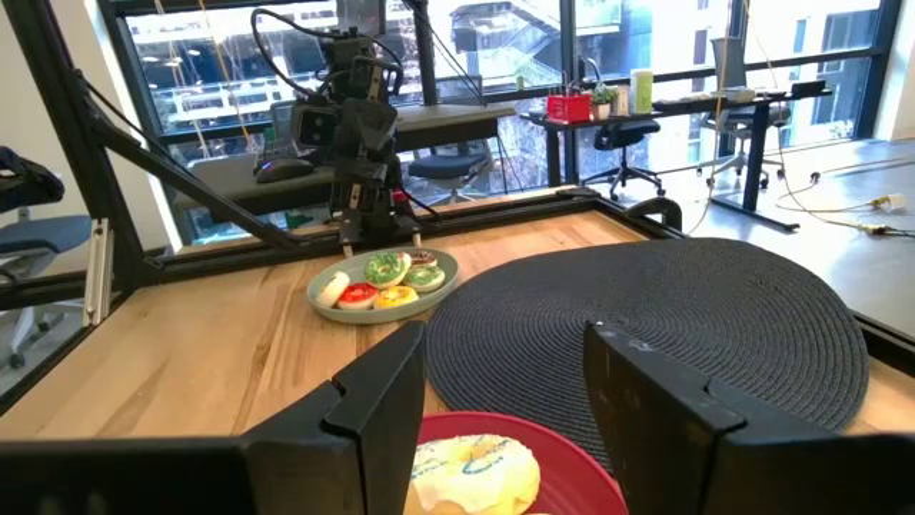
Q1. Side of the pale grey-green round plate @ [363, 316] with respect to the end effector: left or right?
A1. Going by the photo, left.

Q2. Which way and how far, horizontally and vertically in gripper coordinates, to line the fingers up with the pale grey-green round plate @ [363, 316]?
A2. Go 0.118 m left and 0.175 m down.

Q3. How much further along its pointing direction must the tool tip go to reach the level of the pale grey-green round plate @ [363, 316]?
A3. Approximately 0.346 m.

